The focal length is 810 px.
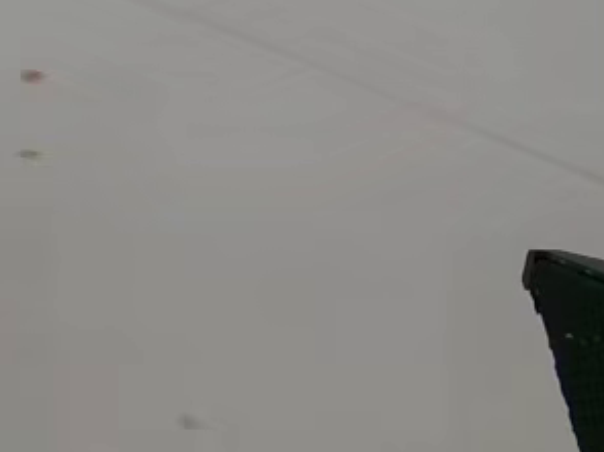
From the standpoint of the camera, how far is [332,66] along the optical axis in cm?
33.0

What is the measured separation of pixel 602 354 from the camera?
9.2 cm

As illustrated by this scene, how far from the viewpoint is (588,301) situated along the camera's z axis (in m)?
0.094

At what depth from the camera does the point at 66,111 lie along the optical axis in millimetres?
296

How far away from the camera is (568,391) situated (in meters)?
0.100

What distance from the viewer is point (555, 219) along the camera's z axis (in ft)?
0.887

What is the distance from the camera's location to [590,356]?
9.4 centimetres

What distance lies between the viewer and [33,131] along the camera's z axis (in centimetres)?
28.6
